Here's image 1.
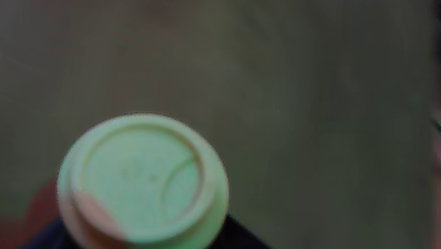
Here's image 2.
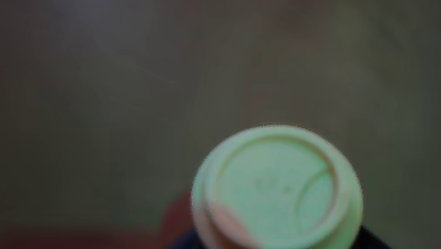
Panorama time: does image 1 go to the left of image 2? no
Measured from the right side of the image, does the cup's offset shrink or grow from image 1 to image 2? shrink
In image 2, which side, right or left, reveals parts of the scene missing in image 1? left
